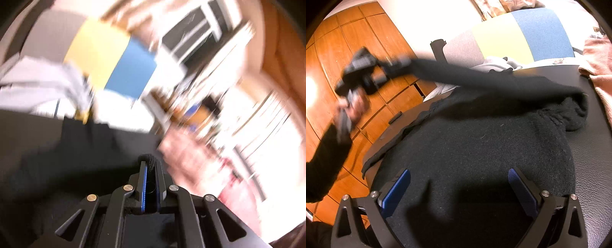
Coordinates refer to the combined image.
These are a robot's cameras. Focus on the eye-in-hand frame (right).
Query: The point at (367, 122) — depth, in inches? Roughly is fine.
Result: Around 35 inches.
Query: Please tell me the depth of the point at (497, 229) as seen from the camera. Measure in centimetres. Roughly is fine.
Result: Around 8 centimetres.
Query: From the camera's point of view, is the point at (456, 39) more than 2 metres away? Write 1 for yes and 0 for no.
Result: 0
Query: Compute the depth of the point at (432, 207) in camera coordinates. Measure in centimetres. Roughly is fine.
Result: Around 12 centimetres.
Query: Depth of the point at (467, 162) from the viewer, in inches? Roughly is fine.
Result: Around 6 inches.
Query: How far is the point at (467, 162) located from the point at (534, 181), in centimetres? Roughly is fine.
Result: Around 9 centimetres.
